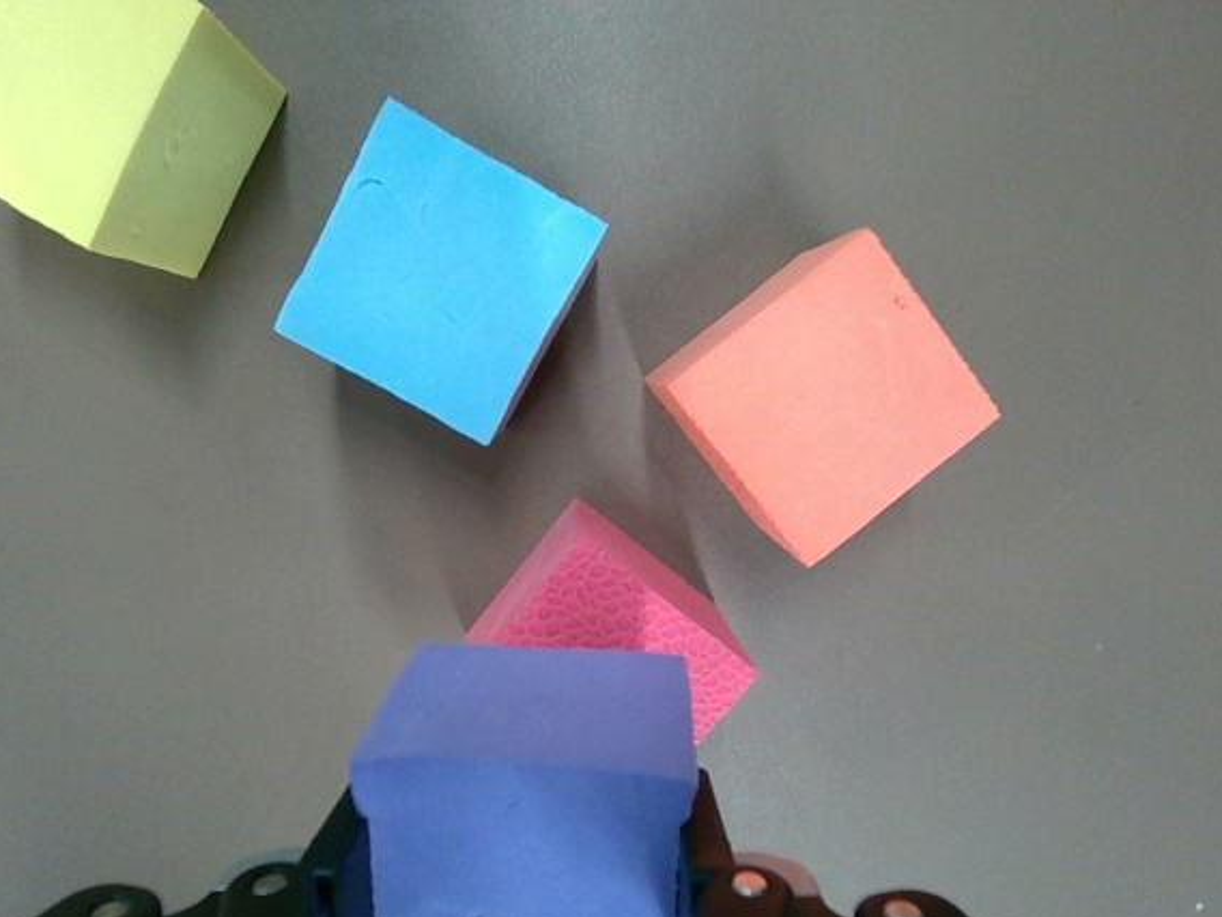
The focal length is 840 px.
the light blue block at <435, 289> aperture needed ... 59 mm
